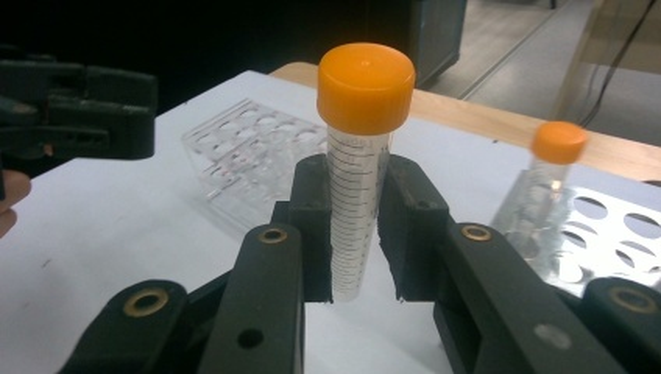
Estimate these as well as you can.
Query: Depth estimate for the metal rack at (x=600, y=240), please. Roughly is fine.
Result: 0.17 meters, roughly.
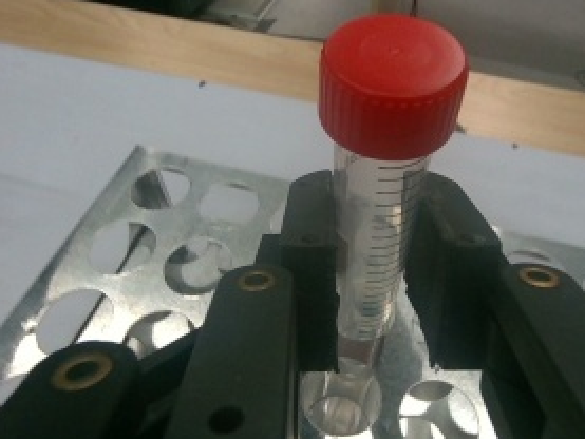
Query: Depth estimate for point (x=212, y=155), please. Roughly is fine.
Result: 0.27 meters, roughly.
